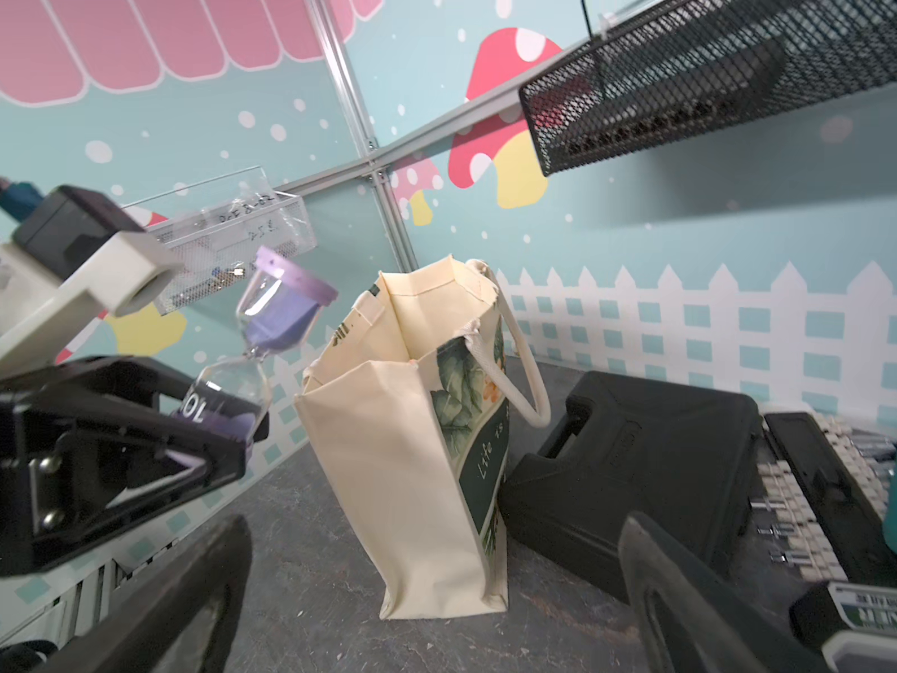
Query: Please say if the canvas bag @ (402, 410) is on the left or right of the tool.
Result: left
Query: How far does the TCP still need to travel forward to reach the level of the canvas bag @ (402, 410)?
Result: 19 centimetres
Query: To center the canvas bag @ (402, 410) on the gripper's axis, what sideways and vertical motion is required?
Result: 3 centimetres left / 11 centimetres down
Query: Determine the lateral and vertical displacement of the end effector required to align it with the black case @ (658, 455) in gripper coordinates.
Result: 22 centimetres right / 18 centimetres down
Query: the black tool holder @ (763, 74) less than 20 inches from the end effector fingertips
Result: yes
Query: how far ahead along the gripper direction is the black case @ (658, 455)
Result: 22 centimetres
